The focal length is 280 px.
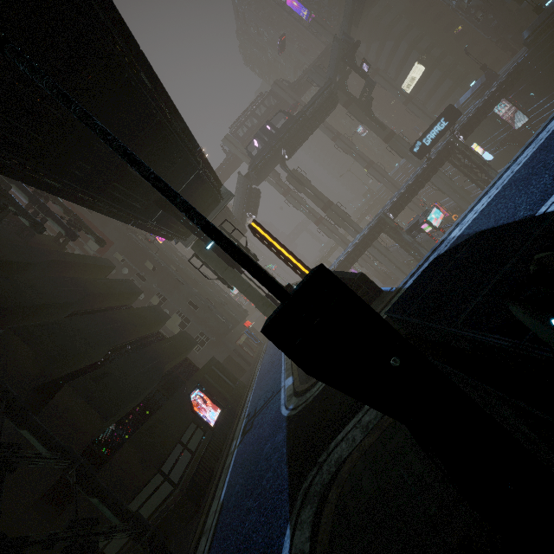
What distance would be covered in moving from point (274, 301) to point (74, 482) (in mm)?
11615

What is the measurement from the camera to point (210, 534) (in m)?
7.71

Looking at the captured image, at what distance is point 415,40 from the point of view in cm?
5716

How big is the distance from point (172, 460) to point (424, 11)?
84.6 m

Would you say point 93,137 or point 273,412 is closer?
point 93,137

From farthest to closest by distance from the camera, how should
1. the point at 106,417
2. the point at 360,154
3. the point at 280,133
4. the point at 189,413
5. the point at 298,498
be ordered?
the point at 360,154
the point at 280,133
the point at 189,413
the point at 106,417
the point at 298,498

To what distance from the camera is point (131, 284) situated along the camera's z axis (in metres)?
21.4

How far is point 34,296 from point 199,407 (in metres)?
9.36

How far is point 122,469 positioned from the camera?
32.1 ft

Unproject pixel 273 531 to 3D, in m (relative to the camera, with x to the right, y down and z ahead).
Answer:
(-0.08, 5.08, 5.52)

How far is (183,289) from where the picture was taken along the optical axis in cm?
2841

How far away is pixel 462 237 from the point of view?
8.55 m

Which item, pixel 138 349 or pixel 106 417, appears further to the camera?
pixel 138 349

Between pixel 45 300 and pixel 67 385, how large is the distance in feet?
16.4

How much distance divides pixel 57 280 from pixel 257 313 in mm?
62513

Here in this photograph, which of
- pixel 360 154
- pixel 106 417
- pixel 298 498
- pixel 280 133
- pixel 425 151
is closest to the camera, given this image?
pixel 298 498

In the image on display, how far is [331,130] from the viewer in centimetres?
5747

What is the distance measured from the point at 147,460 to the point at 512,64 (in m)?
60.1

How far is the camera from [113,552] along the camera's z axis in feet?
33.4

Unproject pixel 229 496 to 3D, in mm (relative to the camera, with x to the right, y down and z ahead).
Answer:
(-1460, 6789, 8570)

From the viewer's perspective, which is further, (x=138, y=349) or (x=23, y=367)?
(x=138, y=349)

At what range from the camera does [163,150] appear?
1225 cm

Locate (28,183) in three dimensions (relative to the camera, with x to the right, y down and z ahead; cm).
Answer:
(-841, -318, 939)
